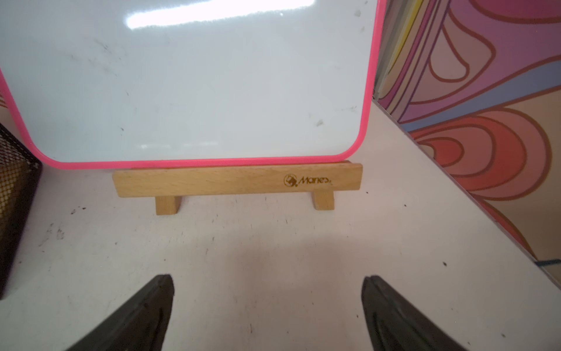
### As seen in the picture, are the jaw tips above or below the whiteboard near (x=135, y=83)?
below

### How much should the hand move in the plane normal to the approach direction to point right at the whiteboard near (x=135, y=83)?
left 10.7 cm and up 7.9 cm

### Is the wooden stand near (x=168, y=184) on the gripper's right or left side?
left

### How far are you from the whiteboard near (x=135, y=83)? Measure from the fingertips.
~16.7 cm

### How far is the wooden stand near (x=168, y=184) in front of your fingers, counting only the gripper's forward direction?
~8.0 cm

